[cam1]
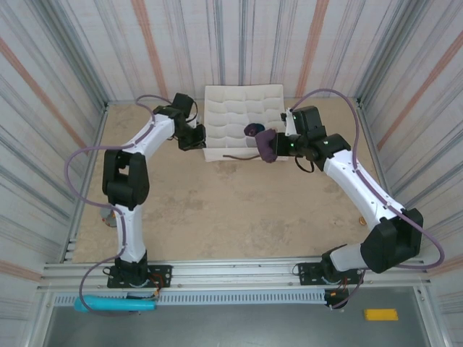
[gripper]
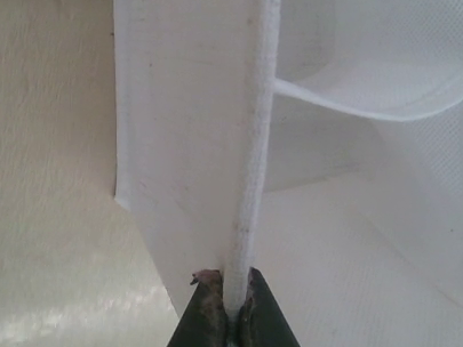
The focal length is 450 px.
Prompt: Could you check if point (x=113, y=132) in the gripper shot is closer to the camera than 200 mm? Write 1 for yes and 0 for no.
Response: 1

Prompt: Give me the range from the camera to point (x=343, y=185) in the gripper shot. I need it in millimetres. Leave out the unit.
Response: 200

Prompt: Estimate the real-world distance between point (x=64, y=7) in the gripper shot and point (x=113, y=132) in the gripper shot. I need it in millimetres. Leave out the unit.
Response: 46

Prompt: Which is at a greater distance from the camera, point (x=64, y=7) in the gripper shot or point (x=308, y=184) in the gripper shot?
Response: point (x=308, y=184) in the gripper shot

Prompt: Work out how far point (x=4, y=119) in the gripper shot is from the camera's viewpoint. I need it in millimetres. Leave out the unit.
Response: 144

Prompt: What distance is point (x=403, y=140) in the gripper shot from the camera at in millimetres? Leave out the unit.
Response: 191

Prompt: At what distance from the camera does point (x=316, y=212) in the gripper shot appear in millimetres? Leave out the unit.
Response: 189

